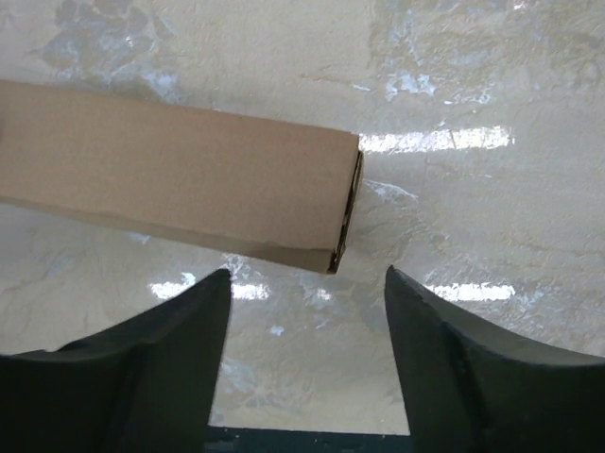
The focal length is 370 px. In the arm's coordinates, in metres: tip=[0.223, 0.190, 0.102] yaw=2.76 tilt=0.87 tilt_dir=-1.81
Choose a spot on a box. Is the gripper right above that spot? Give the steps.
Box: pixel (180, 170)
Going straight down, the gripper lands at: (306, 276)
Gap right in the picture ≈ -0.049 m
Gap up in the picture ≈ 0.043 m
Picture right, in the arm's axes = (cos(yaw), sin(yaw)) = (cos(2.76), sin(2.76)) = (-0.928, 0.372)
Picture up, in the arm's axes = (-sin(yaw), cos(yaw)) = (-0.372, -0.928)
Move = gap right × picture right + gap up × picture up = -0.049 × (-0.928, 0.372) + 0.043 × (-0.372, -0.928) = (0.029, -0.058) m
Target = tip + move = (0.223, 0.190) + (0.029, -0.058) = (0.252, 0.132) m
Distance to move = √(0.029² + (-0.058)²) = 0.065 m
Lined up (within 0.02 m)? 0.065 ≥ 0.02, so no
